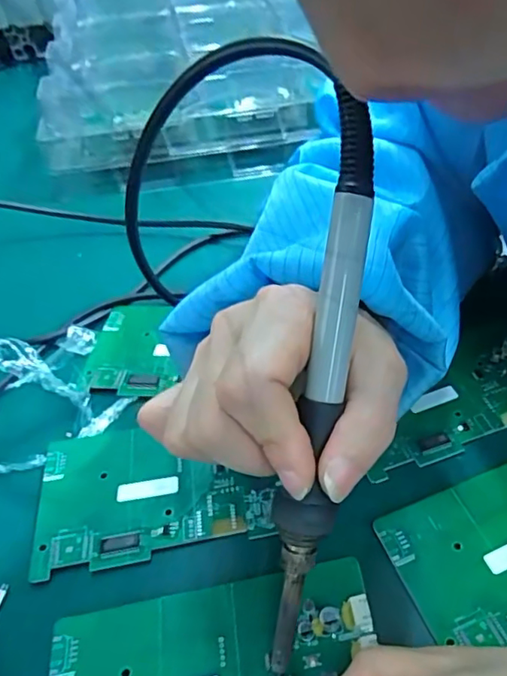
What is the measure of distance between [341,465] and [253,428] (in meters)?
0.030

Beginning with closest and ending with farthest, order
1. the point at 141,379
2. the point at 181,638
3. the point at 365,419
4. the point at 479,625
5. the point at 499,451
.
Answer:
the point at 365,419
the point at 479,625
the point at 181,638
the point at 499,451
the point at 141,379

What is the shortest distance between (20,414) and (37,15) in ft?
2.100

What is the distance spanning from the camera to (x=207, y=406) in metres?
0.174

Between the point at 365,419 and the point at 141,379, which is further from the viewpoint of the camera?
the point at 141,379

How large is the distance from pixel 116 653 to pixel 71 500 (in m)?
0.088

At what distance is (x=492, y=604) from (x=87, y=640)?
0.566 ft

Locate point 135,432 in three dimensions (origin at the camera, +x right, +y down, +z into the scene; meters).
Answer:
(-0.063, 0.055, 0.314)

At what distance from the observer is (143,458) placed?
300mm

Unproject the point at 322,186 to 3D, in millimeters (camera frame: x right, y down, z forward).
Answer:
(36, -71, 284)

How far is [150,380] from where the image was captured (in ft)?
1.151

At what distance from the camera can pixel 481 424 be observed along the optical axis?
11.06 inches

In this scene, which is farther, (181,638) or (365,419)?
(181,638)

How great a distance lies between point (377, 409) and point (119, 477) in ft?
0.547

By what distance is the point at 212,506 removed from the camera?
0.890 ft

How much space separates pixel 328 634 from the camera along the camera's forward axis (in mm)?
208

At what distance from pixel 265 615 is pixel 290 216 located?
0.192 m

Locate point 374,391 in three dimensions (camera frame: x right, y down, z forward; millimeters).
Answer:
(41, 19, 180)

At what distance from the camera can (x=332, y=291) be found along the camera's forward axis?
0.178 meters

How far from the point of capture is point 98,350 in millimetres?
376

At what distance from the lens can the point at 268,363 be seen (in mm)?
167

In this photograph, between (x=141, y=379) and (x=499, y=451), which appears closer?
(x=499, y=451)

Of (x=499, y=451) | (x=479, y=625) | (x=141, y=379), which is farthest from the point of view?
(x=141, y=379)
